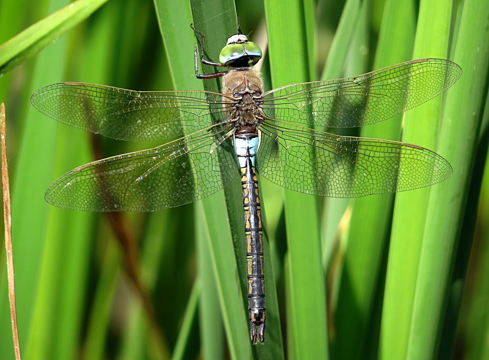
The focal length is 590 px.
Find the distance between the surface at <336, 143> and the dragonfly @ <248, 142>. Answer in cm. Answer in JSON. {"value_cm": 2.1}
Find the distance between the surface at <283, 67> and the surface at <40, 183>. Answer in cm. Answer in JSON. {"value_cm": 5.9}
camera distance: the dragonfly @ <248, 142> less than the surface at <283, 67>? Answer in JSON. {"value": false}
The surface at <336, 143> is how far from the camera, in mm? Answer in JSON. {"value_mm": 134}
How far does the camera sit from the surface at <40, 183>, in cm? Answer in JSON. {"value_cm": 12.9}
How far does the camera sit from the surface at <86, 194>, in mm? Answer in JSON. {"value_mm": 125}
